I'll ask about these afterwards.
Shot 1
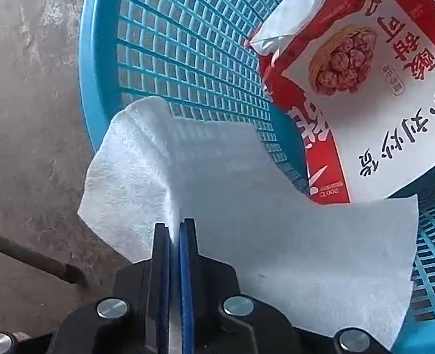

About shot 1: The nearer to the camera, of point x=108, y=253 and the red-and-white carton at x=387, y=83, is the red-and-white carton at x=387, y=83.
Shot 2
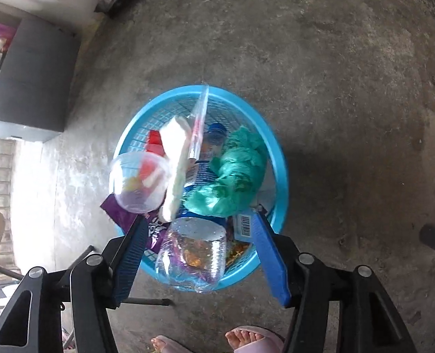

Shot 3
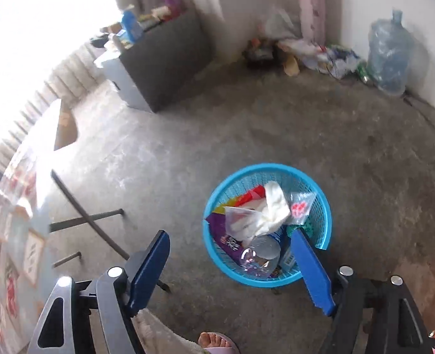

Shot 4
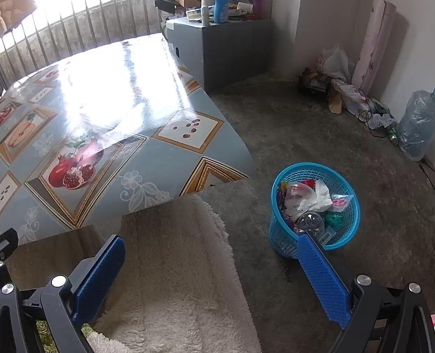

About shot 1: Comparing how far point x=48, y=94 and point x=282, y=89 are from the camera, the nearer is point x=282, y=89.
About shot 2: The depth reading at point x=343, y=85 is 34.6cm.
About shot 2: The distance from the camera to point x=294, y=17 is 38.4cm.
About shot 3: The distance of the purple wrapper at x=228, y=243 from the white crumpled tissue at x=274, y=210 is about 11.7cm.
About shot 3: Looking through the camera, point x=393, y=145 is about 55.0cm away.
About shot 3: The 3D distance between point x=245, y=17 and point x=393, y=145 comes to 108.3cm.
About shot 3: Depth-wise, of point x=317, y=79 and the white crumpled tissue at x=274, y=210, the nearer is the white crumpled tissue at x=274, y=210.
